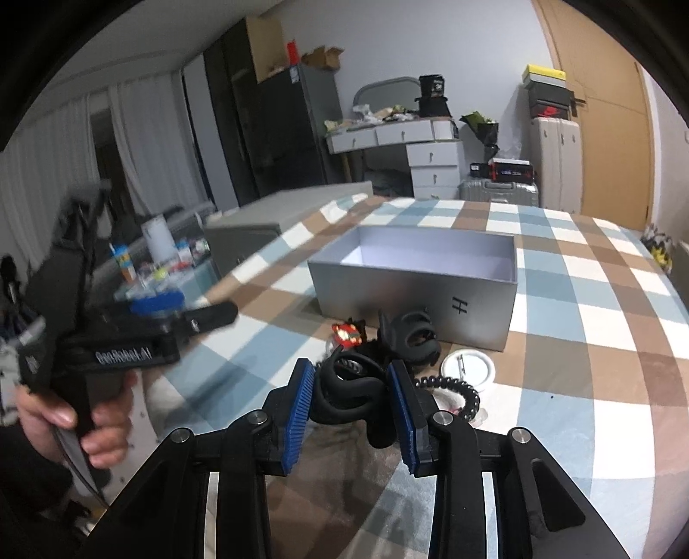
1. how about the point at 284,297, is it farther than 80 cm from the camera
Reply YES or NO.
NO.
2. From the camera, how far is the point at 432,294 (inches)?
7.7 in.
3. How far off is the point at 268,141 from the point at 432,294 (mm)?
2408 mm.
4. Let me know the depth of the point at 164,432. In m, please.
0.169 m.
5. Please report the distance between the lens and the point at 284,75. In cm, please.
150.5 cm.
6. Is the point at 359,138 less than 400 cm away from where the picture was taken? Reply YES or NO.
YES.
